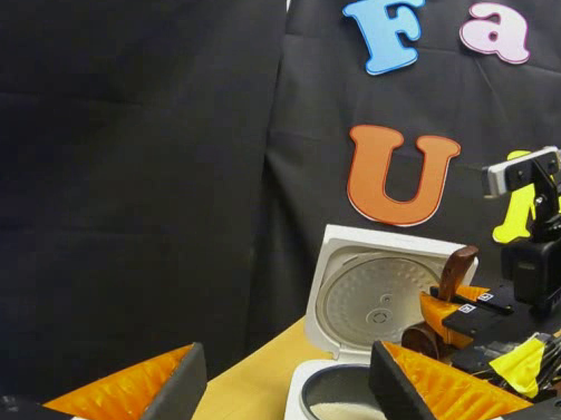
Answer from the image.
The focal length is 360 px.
From the viewpoint of this photo, the rice cooker seen at <341, 411> is 46.6 cm away.
The picture puts point <544, 30> at a depth of 70.1 cm.
In the real scene, point <153, 135> and point <150, 221> are separated by 22.4 cm, point to point.
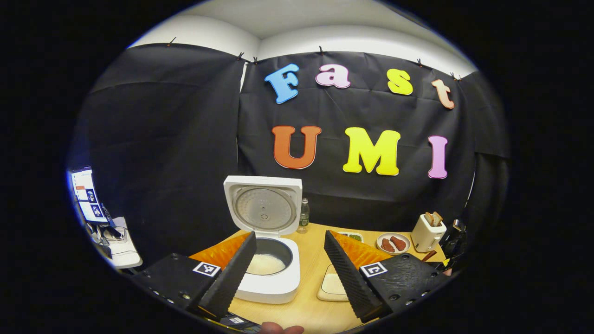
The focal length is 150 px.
From the viewpoint of this photo, point <323, 268> is 42.4 cm away.
The picture puts the white rice cooker seen at <267, 278> at a depth of 25.6 cm.
In the real scene, point <327, 76> and the white rice cooker seen at <267, 278> are separated by 111.7 cm, point to point.
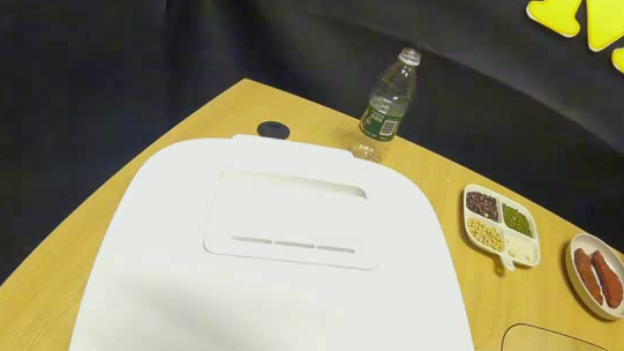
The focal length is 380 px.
From the viewpoint of this photo, point <67, 222> is 35.5 cm away.
The picture puts point <272, 52> at a depth of 70.2 cm.
In the real scene, point <272, 52> and point <337, 25> are separated by 14.3 cm, point to point.
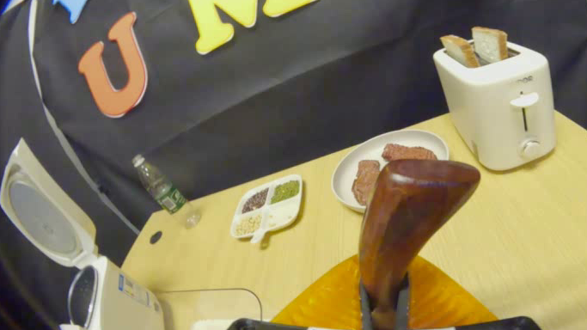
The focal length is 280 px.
From the viewpoint of this photo, point <280, 38> is 59.2 cm away.
The picture puts point <339, 22> at a depth of 54.3 cm.
In the real scene, the plastic bottle seen at <161, 187> and point <204, 153> are separated by 21.4 cm, point to point.
